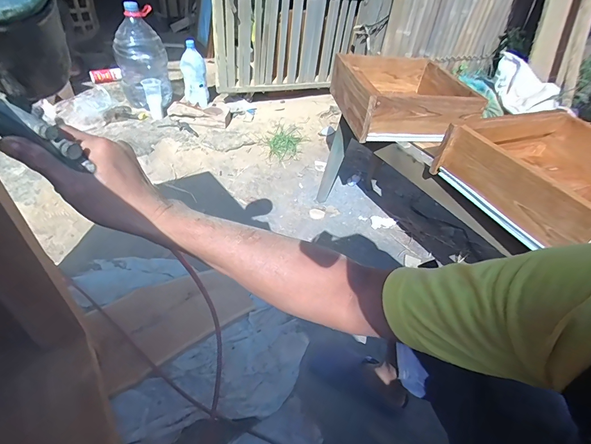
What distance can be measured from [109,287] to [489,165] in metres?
1.08

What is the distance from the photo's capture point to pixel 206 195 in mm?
1351

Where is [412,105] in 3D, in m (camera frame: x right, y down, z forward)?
(0.326, -0.323, 0.891)

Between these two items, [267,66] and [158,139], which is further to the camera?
[267,66]

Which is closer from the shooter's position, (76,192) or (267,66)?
(76,192)

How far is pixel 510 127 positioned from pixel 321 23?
56.26 inches

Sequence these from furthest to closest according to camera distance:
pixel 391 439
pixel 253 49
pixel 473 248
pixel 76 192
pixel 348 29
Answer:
pixel 348 29
pixel 253 49
pixel 473 248
pixel 391 439
pixel 76 192

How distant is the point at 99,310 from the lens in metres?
0.92

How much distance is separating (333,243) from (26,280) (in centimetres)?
93.3

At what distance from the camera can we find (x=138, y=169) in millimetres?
341

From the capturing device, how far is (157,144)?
4.769 feet

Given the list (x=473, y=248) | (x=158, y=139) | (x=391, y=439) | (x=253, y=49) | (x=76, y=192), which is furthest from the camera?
(x=253, y=49)

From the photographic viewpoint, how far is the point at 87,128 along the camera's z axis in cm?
144.6

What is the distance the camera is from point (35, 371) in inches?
25.16

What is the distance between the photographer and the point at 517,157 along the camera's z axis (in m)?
0.89

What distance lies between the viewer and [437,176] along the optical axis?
839 mm

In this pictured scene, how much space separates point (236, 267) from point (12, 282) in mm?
488

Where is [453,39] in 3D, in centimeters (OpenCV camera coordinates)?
(103.3, -119.2, 209.5)

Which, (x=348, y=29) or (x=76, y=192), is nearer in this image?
(x=76, y=192)

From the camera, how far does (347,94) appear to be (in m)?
1.04

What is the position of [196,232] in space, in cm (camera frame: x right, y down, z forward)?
(-10.6, 1.2, 34.5)

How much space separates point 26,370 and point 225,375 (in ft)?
1.35

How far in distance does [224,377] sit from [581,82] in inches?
104.43
